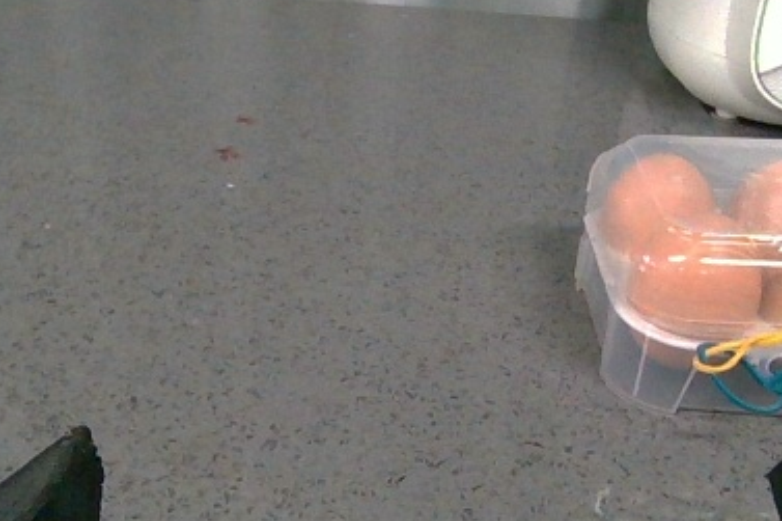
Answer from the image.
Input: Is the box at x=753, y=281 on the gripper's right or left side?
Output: right
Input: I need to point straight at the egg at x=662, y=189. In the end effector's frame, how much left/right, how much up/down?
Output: right 9.5cm, then down 4.5cm
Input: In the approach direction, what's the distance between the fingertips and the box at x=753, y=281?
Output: 15.0cm
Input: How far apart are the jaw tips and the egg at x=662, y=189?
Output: 21.3cm
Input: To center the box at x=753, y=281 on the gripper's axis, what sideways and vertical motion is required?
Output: right 11.5cm, then down 6.1cm
